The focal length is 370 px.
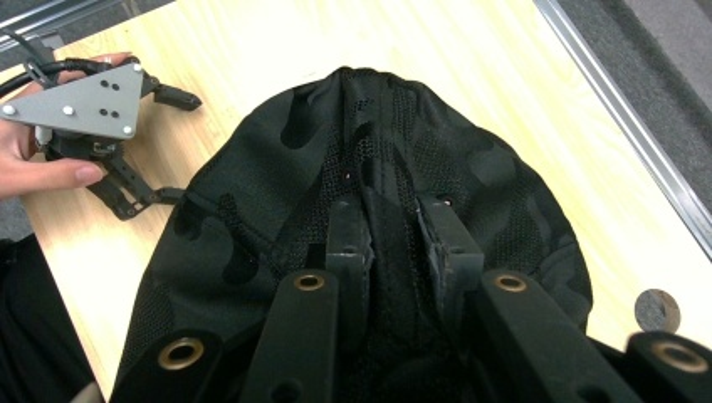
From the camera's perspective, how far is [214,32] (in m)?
0.400

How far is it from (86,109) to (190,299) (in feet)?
0.660

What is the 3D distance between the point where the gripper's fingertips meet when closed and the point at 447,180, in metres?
0.031

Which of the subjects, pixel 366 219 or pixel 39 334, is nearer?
pixel 366 219

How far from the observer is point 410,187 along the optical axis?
0.116 meters

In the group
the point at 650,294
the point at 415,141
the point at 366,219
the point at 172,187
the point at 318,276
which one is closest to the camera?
the point at 318,276

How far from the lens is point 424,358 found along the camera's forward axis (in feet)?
0.266

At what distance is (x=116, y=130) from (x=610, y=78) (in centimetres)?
131.4

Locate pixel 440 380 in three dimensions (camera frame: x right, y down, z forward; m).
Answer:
(0.018, 0.039, 0.078)

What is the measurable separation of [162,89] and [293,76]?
13.1cm

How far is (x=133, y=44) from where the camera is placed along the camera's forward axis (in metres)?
0.394

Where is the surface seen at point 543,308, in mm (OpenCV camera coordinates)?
(33, 19, 63)

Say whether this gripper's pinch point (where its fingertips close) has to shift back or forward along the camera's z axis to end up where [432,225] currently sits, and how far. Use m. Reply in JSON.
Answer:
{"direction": "back", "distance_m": 0.025}

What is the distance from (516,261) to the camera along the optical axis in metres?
0.116

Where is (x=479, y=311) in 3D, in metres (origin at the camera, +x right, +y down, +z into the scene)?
(0.023, 0.021, 0.068)

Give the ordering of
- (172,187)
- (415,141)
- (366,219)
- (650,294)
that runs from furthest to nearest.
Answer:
1. (650,294)
2. (172,187)
3. (415,141)
4. (366,219)

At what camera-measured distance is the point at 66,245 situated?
0.352 m

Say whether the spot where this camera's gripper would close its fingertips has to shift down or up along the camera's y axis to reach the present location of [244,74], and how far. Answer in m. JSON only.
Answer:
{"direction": "up", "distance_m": 0.144}

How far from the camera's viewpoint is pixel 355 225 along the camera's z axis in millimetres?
91

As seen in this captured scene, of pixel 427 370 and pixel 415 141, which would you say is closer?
pixel 427 370

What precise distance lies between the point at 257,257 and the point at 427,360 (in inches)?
2.64

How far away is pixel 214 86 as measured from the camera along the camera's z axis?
0.392 m

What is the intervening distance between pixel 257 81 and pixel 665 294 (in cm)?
48.9

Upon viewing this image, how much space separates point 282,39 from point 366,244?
37.8 cm

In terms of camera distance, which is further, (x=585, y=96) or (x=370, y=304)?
(x=585, y=96)

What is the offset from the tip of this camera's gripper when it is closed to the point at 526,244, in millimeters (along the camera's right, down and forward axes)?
(48, 8, 9)

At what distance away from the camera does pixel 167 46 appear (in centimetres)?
39.5
